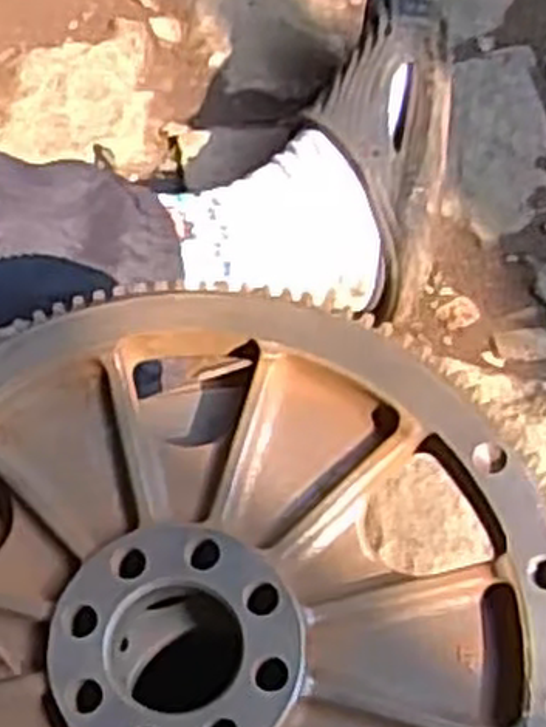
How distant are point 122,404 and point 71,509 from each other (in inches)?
1.99

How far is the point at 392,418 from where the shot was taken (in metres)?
0.444

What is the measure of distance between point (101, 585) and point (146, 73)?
596mm

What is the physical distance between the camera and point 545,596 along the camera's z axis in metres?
0.405

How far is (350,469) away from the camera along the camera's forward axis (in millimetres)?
438

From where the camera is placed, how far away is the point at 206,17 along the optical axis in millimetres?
950

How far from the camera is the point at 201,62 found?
92.6 cm

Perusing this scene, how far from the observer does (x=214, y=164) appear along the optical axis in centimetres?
86.5

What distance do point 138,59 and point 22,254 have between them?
0.354 m

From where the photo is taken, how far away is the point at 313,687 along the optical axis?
403mm

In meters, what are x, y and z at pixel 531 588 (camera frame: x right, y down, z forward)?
(0.097, 0.085, 0.407)

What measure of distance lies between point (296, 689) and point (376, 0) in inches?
21.86

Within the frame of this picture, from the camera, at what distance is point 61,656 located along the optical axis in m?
0.404

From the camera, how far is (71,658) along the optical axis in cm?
40.4

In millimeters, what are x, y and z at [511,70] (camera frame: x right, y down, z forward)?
(190, -231, 918)

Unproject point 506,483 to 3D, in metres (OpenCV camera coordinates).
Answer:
(0.090, 0.047, 0.425)

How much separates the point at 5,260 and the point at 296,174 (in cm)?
22.8
